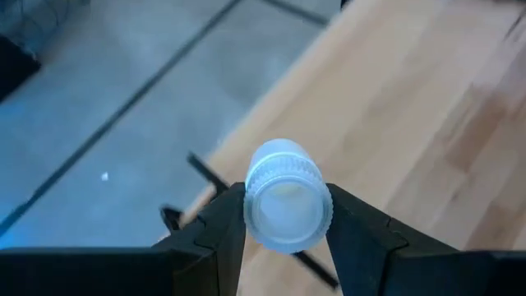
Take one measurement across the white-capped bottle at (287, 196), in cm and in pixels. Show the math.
Actual size ~ 2.9 cm
Edges: (245, 196), (330, 196)
Apparent size = 330 - 245 = 85 px
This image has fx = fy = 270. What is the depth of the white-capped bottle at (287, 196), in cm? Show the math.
Depth = focal length * actual size / apparent size = 270 * 2.9 / 85 = 9.2 cm
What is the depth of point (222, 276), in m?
0.062
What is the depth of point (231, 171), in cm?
32.0
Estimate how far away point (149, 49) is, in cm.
196.1
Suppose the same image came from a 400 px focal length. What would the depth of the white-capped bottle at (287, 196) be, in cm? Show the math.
Depth = focal length * actual size / apparent size = 400 * 2.9 / 85 = 13.6 cm
